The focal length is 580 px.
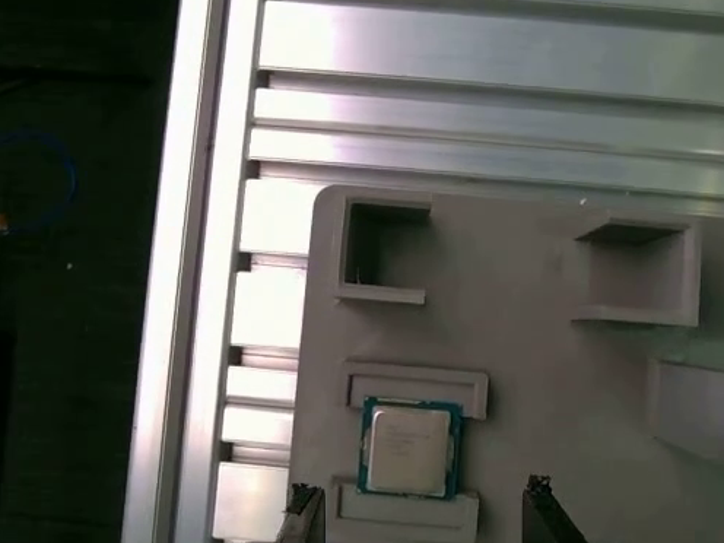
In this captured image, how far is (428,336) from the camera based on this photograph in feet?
0.763

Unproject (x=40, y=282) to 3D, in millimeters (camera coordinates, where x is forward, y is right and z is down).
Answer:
(1129, -614, 21)

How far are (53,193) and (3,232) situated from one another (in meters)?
0.121

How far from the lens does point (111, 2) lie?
45.67 inches

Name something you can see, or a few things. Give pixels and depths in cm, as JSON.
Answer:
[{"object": "grey fixture plate", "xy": [583, 390], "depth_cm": 22.7}, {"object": "cpu", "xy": [407, 447], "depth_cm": 21.6}, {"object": "slatted table", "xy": [507, 53], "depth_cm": 24.6}]

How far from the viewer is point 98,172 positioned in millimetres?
1140

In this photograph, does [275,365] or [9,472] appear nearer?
[275,365]

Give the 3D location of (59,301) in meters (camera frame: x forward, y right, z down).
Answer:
(1.123, -0.576, 0.057)

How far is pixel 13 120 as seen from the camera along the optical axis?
1157 mm

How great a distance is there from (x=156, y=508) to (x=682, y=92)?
0.929ft

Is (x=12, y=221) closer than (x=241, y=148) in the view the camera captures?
No

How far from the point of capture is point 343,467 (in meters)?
0.230

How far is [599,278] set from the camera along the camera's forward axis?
0.229 m

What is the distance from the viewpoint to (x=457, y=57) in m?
0.247

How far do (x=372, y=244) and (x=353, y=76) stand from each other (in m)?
0.075

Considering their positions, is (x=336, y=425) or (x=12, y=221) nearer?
(x=336, y=425)

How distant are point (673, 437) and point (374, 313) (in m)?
0.122

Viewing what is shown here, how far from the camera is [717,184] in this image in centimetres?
23.6
